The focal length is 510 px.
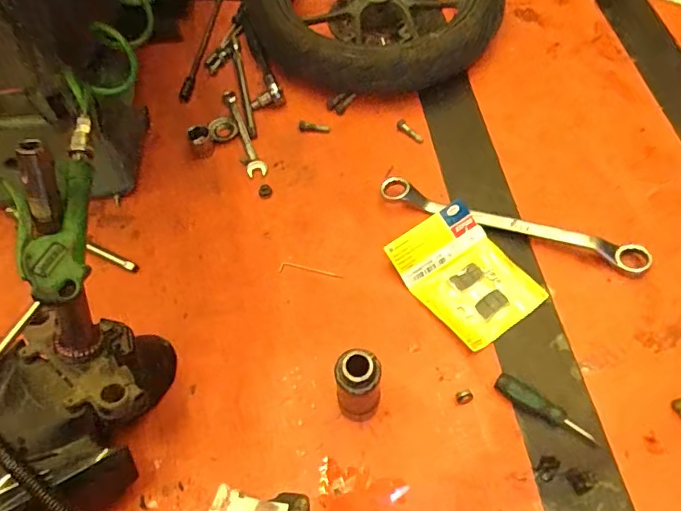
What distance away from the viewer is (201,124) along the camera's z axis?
0.925 m

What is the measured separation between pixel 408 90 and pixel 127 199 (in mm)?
538

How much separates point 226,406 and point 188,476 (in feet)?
0.313

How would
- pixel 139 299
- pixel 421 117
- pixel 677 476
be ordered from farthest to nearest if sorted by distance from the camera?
pixel 421 117 → pixel 139 299 → pixel 677 476

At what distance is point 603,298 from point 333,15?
728 mm

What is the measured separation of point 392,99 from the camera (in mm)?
945

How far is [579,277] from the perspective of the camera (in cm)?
74.1

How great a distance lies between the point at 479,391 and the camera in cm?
66.4

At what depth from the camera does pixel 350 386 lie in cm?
54.2

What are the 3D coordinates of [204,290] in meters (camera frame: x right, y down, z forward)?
(-0.204, 0.052, 0.766)

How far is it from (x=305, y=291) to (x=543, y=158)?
455 millimetres

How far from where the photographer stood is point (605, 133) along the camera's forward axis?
87.1 cm

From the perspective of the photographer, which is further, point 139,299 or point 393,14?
point 393,14

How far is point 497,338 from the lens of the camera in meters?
0.699

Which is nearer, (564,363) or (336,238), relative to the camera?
(564,363)

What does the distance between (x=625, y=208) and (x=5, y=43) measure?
89.8 cm

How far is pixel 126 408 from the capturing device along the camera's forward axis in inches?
21.79

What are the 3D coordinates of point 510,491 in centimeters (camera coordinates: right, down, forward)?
(20.1, 27.9, 60.3)

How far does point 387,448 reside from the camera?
640mm

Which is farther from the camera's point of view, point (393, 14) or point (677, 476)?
point (393, 14)

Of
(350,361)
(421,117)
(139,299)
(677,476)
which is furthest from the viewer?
(421,117)

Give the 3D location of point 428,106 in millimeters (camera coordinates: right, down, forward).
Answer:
(170, -287, 984)

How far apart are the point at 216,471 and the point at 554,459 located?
16.60 inches
